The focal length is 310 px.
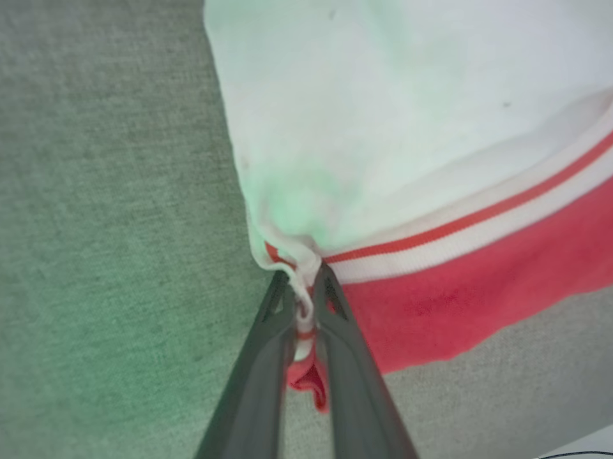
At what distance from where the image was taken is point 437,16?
0.073 metres

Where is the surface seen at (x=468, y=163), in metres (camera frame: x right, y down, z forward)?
(0.048, -0.020, 0.091)

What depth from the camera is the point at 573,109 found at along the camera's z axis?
0.300ft

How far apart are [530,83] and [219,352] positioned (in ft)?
0.404

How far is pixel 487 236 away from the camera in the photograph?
10.1 cm

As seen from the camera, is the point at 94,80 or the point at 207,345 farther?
the point at 207,345

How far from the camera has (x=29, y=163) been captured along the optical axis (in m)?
0.070

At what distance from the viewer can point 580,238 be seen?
0.356 feet

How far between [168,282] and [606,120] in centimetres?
14.5

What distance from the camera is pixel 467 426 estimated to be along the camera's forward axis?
14.4 centimetres

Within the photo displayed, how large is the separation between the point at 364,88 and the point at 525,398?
159 millimetres

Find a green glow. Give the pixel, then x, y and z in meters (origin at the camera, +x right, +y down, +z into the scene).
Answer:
(62, 306), at (-0.066, 0.021, 0.084)

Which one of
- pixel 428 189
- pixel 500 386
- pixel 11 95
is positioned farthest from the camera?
pixel 500 386

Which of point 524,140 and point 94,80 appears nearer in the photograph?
point 94,80

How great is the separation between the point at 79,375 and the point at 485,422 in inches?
6.62

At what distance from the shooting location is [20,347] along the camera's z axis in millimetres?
85

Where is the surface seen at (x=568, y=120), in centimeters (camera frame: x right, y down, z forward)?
(8.1, -3.4, 9.3)

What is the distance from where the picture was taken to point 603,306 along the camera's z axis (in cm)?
13.0
